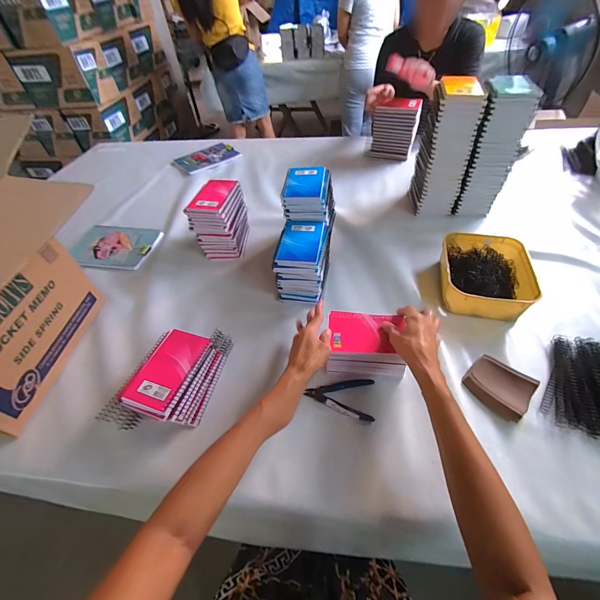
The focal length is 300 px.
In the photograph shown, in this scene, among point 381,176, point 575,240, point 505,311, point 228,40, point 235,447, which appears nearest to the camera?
point 235,447

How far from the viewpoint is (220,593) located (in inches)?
16.99

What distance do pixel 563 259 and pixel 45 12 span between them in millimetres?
2799

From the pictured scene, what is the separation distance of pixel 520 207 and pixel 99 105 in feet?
8.621

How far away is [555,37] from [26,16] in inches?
112.38

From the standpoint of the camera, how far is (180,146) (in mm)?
1253

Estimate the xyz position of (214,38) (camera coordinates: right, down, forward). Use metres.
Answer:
(-0.558, -1.713, 1.931)

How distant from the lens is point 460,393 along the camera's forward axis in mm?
481

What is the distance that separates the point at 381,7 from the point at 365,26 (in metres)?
0.121

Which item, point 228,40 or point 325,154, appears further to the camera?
point 228,40

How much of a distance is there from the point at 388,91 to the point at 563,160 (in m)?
0.621

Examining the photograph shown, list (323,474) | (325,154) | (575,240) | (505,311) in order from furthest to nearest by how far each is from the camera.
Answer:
(325,154) → (575,240) → (505,311) → (323,474)

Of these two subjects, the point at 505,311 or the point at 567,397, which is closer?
the point at 567,397

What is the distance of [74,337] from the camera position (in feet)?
1.949

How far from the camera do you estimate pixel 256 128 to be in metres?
2.539

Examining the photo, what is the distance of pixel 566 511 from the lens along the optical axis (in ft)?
1.263

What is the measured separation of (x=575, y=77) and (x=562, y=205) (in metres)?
1.269

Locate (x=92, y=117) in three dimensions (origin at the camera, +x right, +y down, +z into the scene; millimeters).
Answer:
(-1477, -1303, 2103)

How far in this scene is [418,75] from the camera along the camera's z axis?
91.8 cm

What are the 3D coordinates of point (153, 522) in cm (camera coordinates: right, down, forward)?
(-15.3, 23.3, 30.9)

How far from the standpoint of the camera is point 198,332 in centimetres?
63.7

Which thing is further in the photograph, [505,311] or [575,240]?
[575,240]

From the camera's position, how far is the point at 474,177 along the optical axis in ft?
2.436
